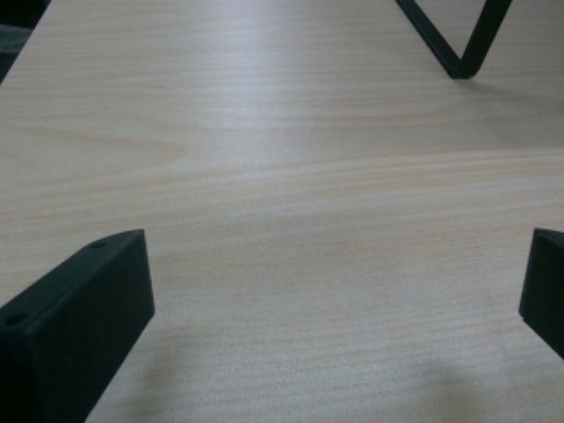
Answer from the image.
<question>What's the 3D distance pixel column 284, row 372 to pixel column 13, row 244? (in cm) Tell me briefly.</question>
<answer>Around 11.0 centimeters, point to point.</answer>
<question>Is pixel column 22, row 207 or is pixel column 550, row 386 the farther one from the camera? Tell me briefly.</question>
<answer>I'd go with pixel column 22, row 207.</answer>
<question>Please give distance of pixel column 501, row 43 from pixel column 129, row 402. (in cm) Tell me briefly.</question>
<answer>They're about 31.3 centimeters apart.</answer>
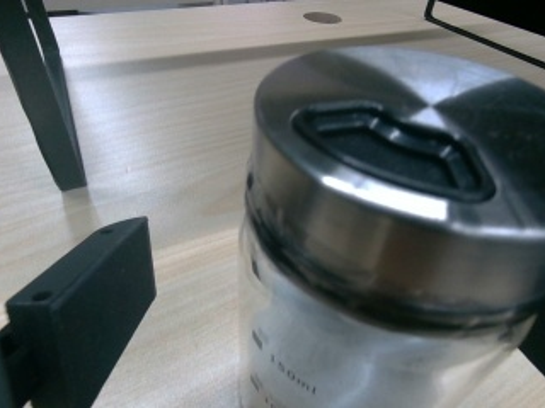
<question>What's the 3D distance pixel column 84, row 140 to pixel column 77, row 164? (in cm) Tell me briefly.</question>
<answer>Around 4.9 centimeters, point to point.</answer>
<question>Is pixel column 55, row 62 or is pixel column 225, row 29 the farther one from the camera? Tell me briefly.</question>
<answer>I'd go with pixel column 225, row 29.</answer>
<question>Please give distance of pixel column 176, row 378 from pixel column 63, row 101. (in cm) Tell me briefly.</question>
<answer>They're about 21.7 centimeters apart.</answer>
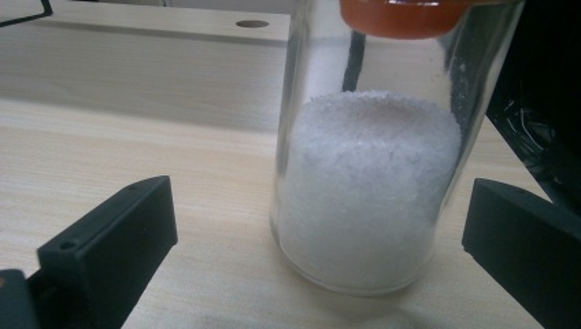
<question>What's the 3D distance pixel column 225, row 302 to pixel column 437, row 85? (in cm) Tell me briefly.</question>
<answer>Around 8.7 centimeters, point to point.</answer>
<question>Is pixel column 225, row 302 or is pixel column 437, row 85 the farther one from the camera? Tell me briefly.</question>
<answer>I'd go with pixel column 225, row 302.</answer>
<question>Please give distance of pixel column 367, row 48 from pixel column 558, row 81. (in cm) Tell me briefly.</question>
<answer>They're about 136.2 centimeters apart.</answer>
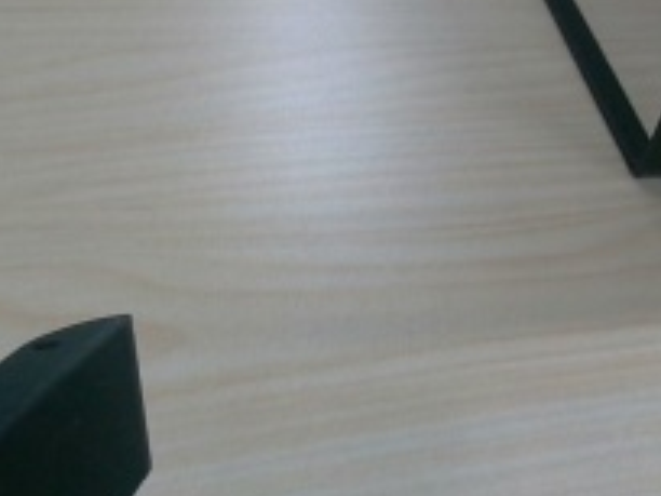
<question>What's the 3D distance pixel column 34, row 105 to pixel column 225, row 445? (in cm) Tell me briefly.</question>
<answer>Around 16.1 centimeters, point to point.</answer>
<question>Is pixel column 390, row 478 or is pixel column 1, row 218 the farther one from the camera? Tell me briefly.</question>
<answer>I'd go with pixel column 1, row 218.</answer>
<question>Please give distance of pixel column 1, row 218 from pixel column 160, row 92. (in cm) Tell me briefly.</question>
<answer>They're about 7.8 centimeters apart.</answer>
